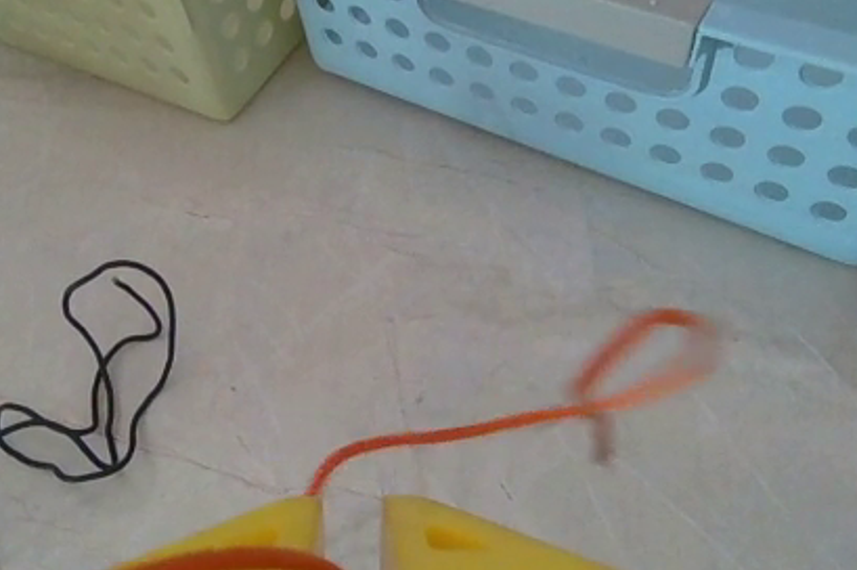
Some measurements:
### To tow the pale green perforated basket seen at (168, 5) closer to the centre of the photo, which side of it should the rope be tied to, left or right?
right

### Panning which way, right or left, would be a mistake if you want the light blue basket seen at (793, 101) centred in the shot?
left

